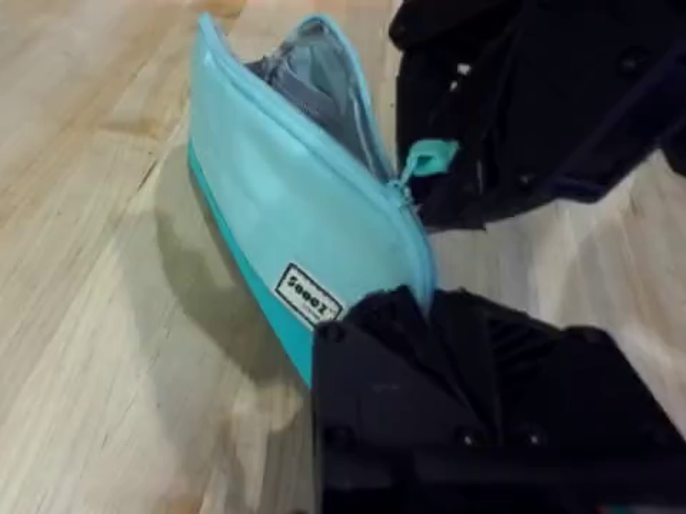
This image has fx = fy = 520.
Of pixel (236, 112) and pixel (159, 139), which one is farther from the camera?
pixel (159, 139)
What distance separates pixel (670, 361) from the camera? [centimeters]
31.1
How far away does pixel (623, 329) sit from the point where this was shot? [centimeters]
32.0
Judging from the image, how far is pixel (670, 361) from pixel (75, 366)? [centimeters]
32.0
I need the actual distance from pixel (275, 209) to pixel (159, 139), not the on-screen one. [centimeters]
17.0
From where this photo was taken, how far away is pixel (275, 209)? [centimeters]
21.4
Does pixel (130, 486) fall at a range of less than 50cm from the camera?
Yes.
